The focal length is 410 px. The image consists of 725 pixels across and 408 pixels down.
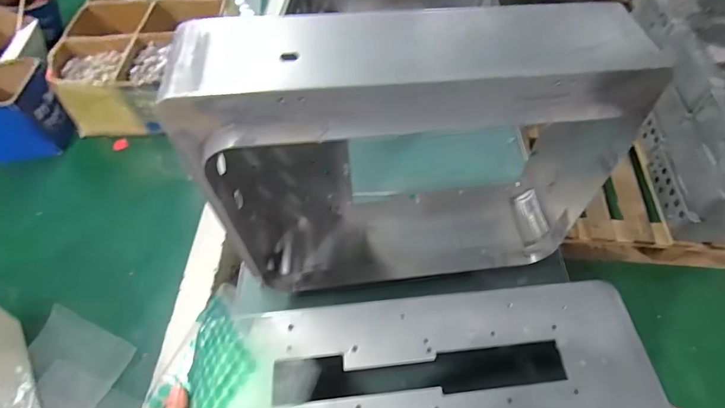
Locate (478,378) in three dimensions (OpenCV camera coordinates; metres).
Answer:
(0.137, 0.205, 0.461)

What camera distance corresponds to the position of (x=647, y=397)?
0.372 metres

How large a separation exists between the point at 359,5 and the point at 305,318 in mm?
830

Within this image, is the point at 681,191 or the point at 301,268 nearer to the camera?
the point at 301,268

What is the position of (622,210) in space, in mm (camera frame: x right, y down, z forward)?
(888, 22, 1308)

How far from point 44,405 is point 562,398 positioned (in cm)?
60.9

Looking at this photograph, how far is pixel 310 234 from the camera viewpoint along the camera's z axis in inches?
26.09

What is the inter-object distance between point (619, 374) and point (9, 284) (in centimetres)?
81.5

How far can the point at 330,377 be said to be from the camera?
0.468 m

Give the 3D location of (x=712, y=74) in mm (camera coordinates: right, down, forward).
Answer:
(1102, -408, 1191)

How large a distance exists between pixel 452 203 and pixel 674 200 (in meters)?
1.094

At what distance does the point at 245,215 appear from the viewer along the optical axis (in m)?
0.578

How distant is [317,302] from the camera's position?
61.0 centimetres

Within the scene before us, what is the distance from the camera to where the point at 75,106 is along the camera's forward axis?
0.775m

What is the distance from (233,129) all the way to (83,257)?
46.2 cm

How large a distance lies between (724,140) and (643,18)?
683mm

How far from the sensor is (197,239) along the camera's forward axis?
0.654 meters

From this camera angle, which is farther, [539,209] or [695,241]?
[695,241]

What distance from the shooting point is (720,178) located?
3.611 feet

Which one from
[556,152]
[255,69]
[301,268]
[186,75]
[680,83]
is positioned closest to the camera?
[186,75]

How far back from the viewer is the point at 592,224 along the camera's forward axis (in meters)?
1.307

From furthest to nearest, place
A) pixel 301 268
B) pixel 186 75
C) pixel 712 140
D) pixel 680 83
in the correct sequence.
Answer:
pixel 680 83 → pixel 712 140 → pixel 301 268 → pixel 186 75

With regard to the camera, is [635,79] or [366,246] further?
[366,246]
